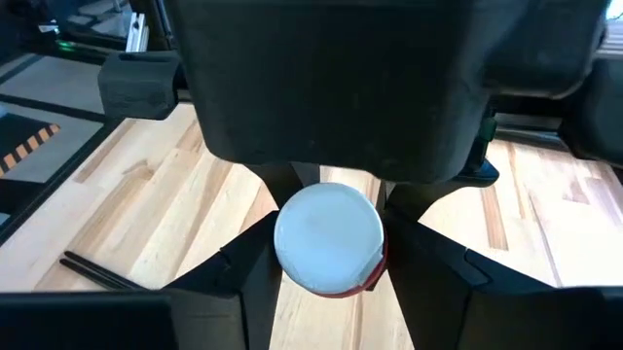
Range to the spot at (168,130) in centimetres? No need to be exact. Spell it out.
forty-six centimetres

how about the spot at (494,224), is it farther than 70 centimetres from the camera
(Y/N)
N

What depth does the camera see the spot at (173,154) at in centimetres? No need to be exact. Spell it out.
forty-three centimetres

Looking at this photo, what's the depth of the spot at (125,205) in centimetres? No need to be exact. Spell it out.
thirty-seven centimetres

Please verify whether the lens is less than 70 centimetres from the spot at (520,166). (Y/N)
Y

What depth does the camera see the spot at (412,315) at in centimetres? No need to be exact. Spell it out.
eight centimetres

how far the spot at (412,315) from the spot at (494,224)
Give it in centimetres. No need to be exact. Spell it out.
thirty-six centimetres

